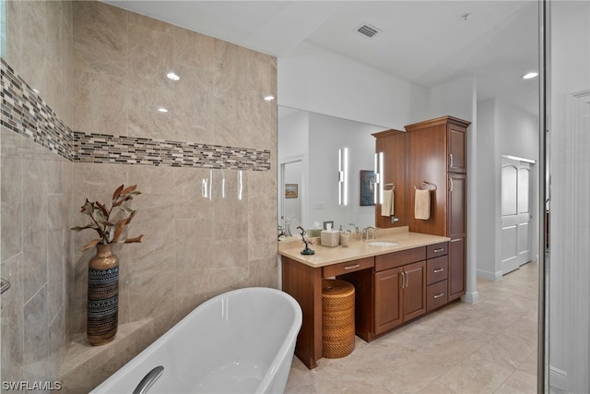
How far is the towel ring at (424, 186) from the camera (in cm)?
312.9
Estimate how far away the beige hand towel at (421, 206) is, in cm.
311.5
